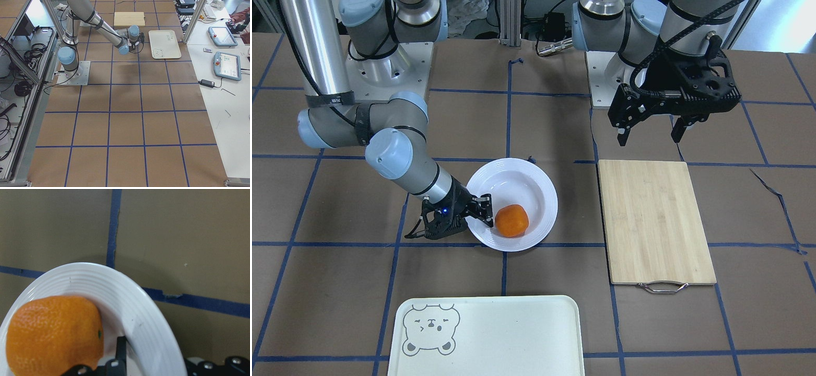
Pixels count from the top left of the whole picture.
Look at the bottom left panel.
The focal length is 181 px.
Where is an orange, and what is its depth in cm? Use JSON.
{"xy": [52, 335], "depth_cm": 13.8}
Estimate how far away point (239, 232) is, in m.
0.12
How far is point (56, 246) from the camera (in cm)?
20.6
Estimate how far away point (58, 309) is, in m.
0.15
